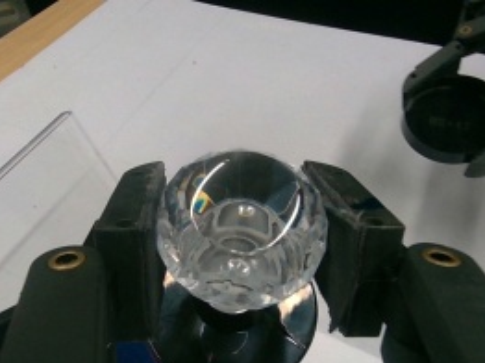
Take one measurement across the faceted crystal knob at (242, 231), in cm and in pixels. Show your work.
Physical size ≈ 3.8 cm
Edge pixels: (242, 152), (242, 310)
Apparent size = 310 - 152 = 158 px
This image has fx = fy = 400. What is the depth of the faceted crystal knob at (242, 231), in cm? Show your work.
Depth = focal length * physical size / apparent size = 400 * 3.8 / 158 = 9.6 cm
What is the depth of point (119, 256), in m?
0.08
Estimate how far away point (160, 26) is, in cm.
46.1
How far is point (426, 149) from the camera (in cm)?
23.0
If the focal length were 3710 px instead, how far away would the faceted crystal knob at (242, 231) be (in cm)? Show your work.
Depth = focal length * physical size / apparent size = 3710 * 3.8 / 158 = 89.2 cm
